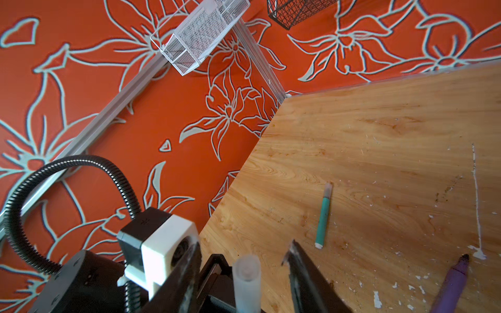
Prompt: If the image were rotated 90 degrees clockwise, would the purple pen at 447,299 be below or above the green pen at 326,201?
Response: below

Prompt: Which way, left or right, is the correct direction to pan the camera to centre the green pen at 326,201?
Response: right

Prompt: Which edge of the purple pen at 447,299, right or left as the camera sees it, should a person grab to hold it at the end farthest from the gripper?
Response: right

